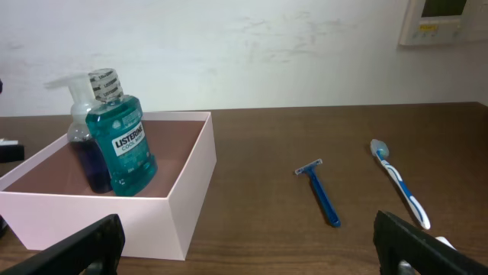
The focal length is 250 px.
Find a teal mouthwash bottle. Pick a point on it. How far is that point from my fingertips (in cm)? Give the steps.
Where the fingertips would meet: at (241, 227), depth ≈ 9.5 cm
Teal mouthwash bottle: at (114, 122), depth ≈ 30.2 cm
Forward = object depth - fingertip depth = 30.2 - 9.5 = 20.7 cm
Right of the fingertips ≈ -15.5 cm
Down from the fingertips ≈ -5.2 cm
Distance = sqrt(forward^2 + right^2 + down^2) = sqrt(20.7^2 + (-15.5)^2 + (-5.2)^2) = 26.4 cm
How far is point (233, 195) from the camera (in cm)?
35.4
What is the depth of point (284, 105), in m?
0.630
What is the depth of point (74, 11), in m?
0.529
